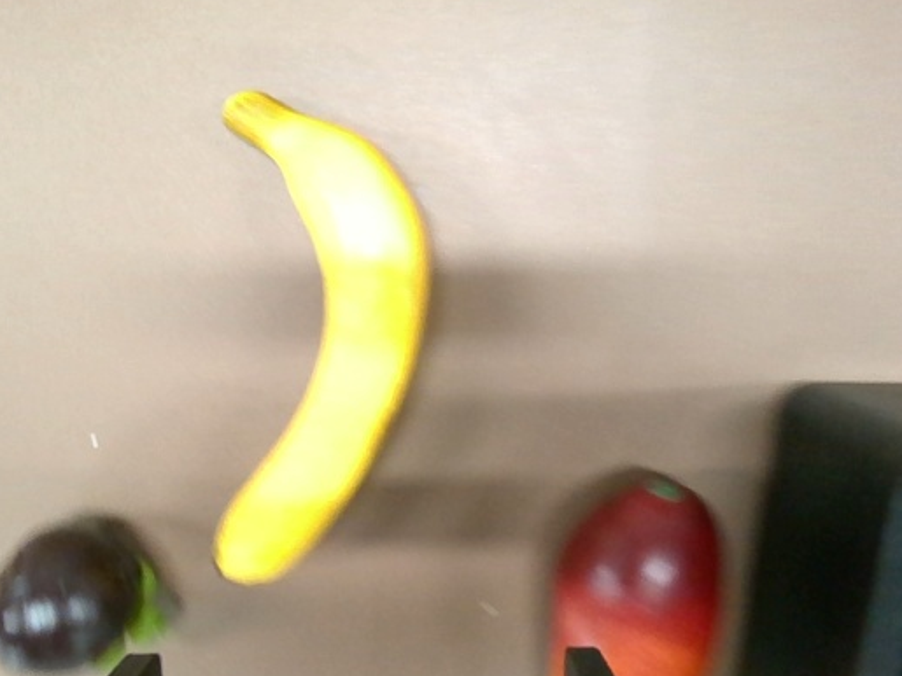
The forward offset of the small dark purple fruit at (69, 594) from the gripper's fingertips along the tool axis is 0.098 m.
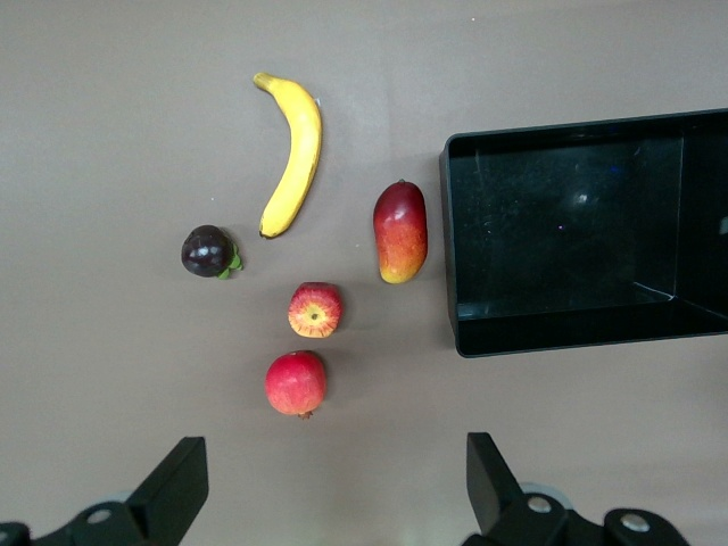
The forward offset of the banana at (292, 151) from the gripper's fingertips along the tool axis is 0.353 m.
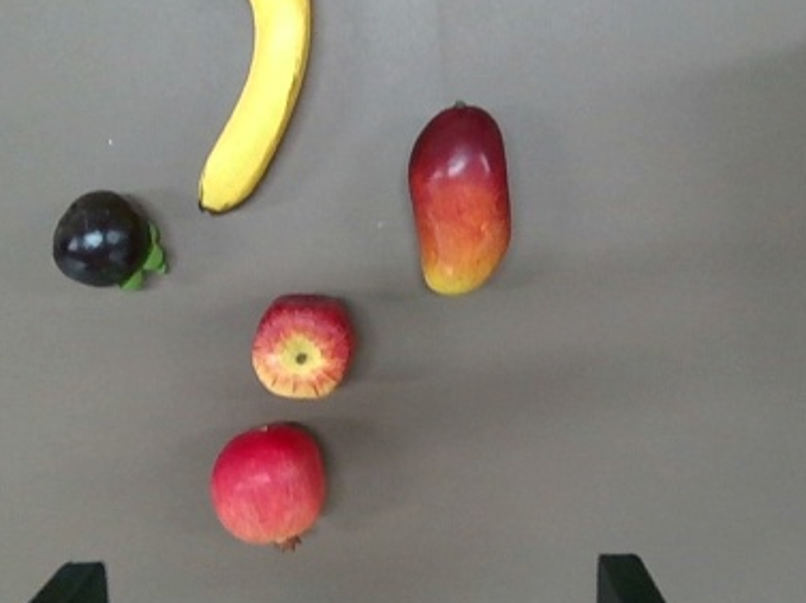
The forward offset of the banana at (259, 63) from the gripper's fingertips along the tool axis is 0.360 m.
